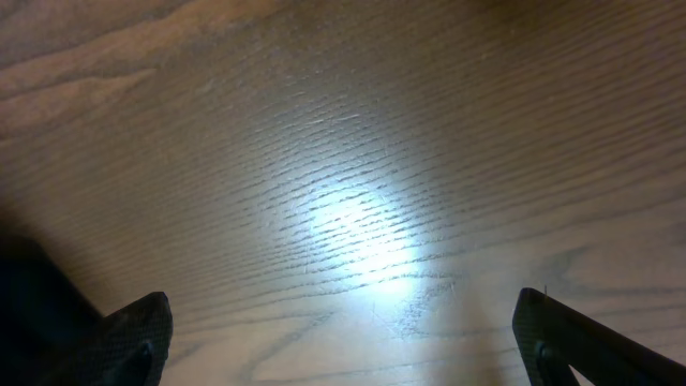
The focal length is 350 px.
The front-to-back separation from point (x=243, y=67) back to point (x=429, y=221) is 1.1 inches.
The picture puts point (x=28, y=144) at a depth of 8.1 inches.
Point (x=565, y=105) is at a depth of 6.7 inches.
From point (x=406, y=194) to point (x=391, y=78) it is 2.5 inches.
From point (x=153, y=121) to point (x=429, y=221) it is 6.6 inches.
Point (x=391, y=78) has a depth from the camera of 6.8 inches.
